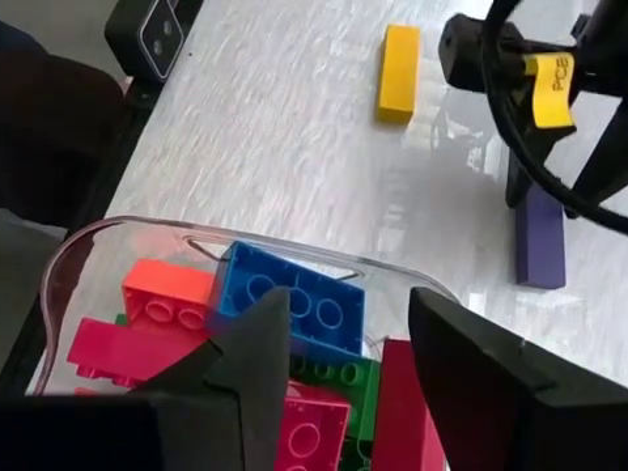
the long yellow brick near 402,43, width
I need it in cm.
around 2.7 cm

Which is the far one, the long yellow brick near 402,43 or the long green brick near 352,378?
the long yellow brick

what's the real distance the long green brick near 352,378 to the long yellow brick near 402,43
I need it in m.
around 0.255 m

